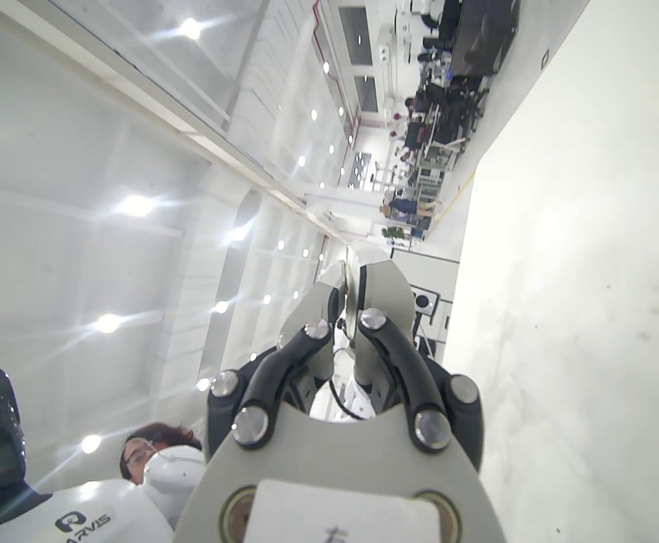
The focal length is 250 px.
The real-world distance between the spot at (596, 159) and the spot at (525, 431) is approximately 25.0 cm.
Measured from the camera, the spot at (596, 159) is 19.2 cm away.
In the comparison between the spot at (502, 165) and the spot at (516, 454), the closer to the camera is the spot at (516, 454).
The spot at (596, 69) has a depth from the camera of 20.1 cm.
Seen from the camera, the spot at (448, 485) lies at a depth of 4.9 cm.
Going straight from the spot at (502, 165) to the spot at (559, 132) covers 19.0 cm.
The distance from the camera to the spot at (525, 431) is 22.2 cm.
